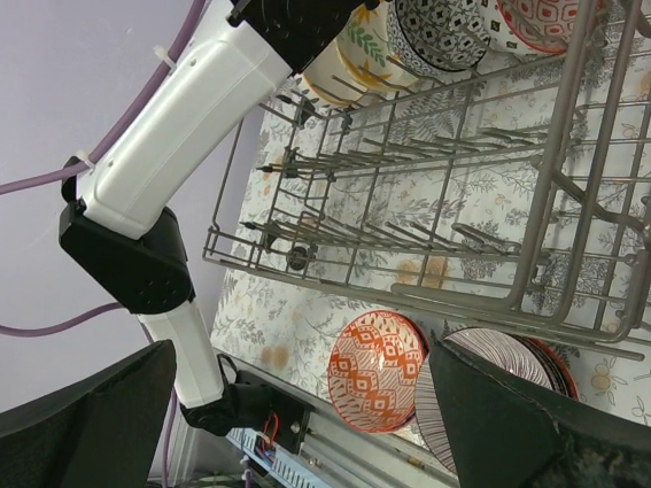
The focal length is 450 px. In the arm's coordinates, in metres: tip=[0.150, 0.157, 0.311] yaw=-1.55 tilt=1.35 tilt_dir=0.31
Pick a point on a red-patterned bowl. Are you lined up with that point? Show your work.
Red-patterned bowl: pixel (378, 353)
Where the gripper would land if lowered straight down: (636, 390)
Gap right in the picture ≈ -0.221 m
Gap up in the picture ≈ 0.056 m
Picture right, in the arm's axes = (cos(yaw), sin(yaw)) = (cos(-1.55), sin(-1.55)) = (0.021, -1.000)
Picture up, in the arm's axes = (-sin(yaw), cos(yaw)) = (1.000, 0.021)
Move = gap right × picture right + gap up × picture up = -0.221 × (0.021, -1.000) + 0.056 × (1.000, 0.021) = (0.051, 0.222) m
Goal = tip + move = (0.150, 0.157) + (0.051, 0.222) = (0.201, 0.379) m
Length of the move = √(0.051² + 0.222²) = 0.228 m
Lined up (within 0.02 m)? 0.228 ≥ 0.02, so no
